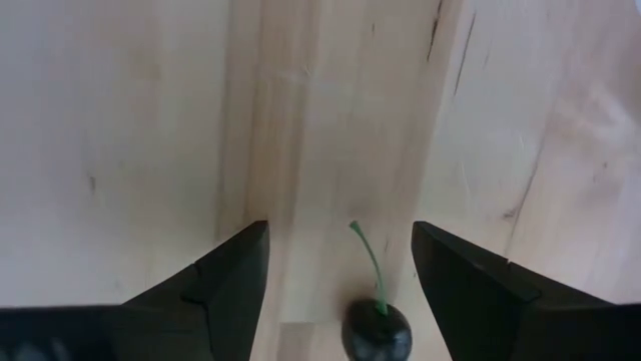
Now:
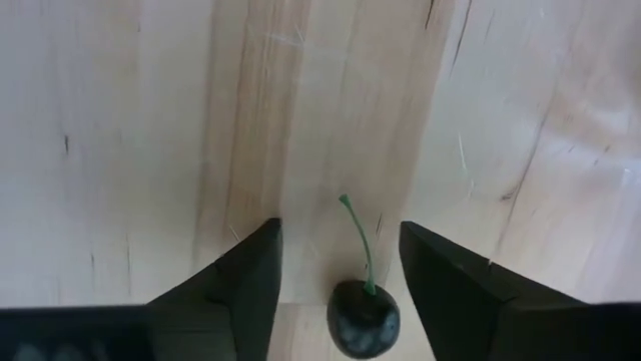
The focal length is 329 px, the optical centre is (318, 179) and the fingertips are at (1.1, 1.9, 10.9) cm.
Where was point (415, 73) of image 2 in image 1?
[418, 104]
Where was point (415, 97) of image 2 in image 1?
[418, 125]
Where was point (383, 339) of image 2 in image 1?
[396, 356]
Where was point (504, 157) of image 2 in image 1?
[505, 179]
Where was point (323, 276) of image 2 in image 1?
[336, 295]
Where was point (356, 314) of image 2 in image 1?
[369, 333]
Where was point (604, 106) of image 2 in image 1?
[600, 125]
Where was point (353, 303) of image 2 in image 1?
[366, 322]
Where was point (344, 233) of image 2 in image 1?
[355, 253]
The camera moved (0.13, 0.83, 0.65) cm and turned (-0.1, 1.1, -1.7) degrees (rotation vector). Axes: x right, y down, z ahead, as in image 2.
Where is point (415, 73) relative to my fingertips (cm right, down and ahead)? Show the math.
Same point in image 1: (418, 104)
Lens distortion: small
Corrected for the turn = (418, 104) rotated by (0.1, -1.1, 1.7) degrees = (413, 107)
Shift in y = 107 - 73 = 34 px
Pixels from centre = 107 - 179 = -72 px
Depth = (focal length · move down - pixels from centre · move ahead) / shift = (329 · 0.83 - (-72) · 0.65) / 34 = (273.07 - (-46.8)) / 34 = 319.87 / 34 = 9.4 cm
Right of the camera = (x - centre x) · depth / focal length = (415 - 318) · 9.4 / 329 = 2.8 cm
Down from the camera = (y - centre y) · depth / focal length = (73 - 179) · 9.4 / 329 = -3.0 cm
Offset = (right, down, depth) - fingertips = (2.8, -3.0, 9.4) - (1.1, 1.9, 10.9) = (1.7, -4.9, -1.5) cm
Between the fingers? no
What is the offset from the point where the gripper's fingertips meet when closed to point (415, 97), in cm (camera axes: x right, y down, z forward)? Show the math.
Same point in image 1: (418, 125)
Lens distortion: small
Corrected for the turn = (418, 125) rotated by (0.1, -1.1, 1.7) degrees = (413, 128)
Shift in y = 128 - 97 = 31 px
Pixels from centre = 128 - 179 = -51 px
Depth = (focal length · move down - pixels from centre · move ahead) / shift = (329 · 0.83 - (-51) · 0.65) / 31 = (273.07 - (-33.15)) / 31 = 306.22 / 31 = 9.9 cm
Right of the camera = (x - centre x) · depth / focal length = (415 - 318) · 9.9 / 329 = 2.9 cm
Down from the camera = (y - centre y) · depth / focal length = (97 - 179) · 9.9 / 329 = -2.5 cm
Offset = (right, down, depth) - fingertips = (2.9, -2.5, 9.9) - (1.1, 1.9, 10.9) = (1.8, -4.4, -1.0) cm
Between the fingers? no
